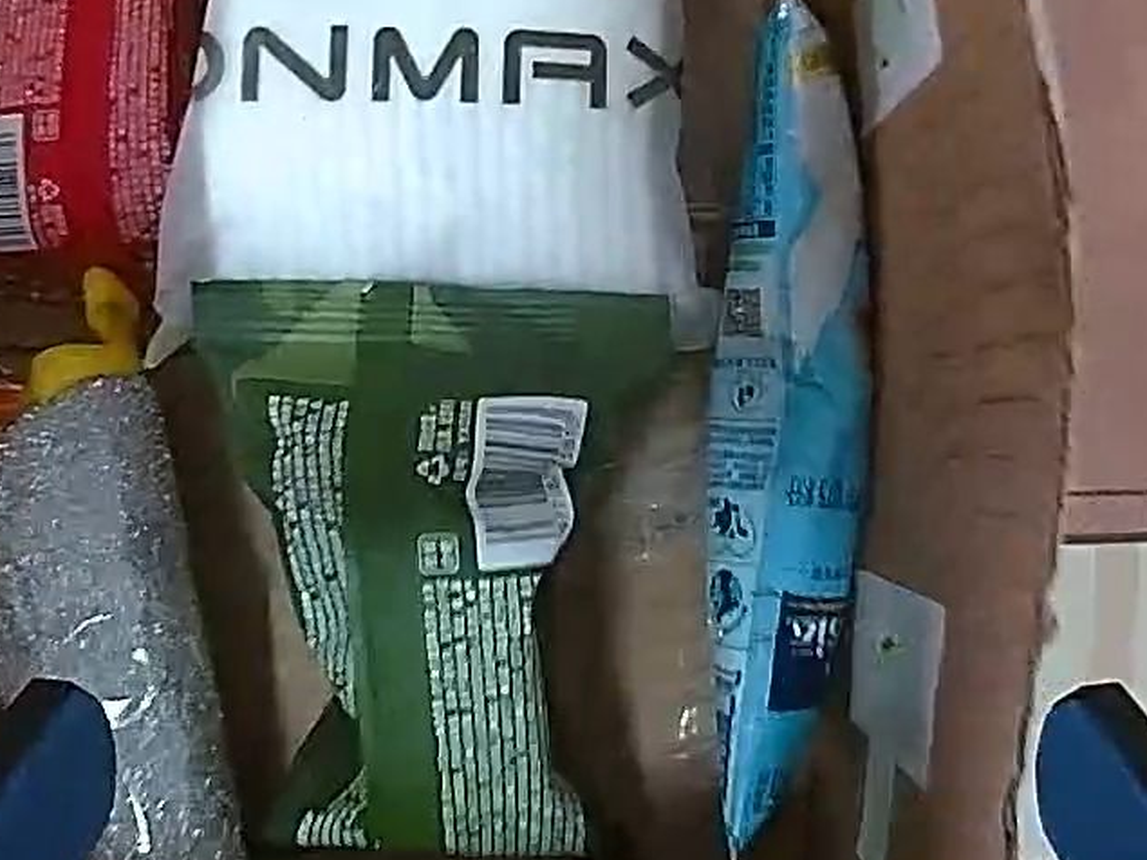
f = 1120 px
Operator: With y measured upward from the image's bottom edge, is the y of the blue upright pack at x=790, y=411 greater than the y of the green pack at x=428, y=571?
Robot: yes
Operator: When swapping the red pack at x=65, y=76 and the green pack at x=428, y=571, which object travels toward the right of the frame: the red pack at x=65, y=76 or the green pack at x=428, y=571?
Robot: the red pack
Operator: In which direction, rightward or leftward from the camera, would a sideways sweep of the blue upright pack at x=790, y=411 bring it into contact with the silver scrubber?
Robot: leftward
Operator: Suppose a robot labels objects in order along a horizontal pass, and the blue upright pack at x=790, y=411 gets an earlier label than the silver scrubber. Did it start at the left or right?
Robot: right
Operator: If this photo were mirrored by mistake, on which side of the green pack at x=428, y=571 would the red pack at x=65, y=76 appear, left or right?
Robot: right
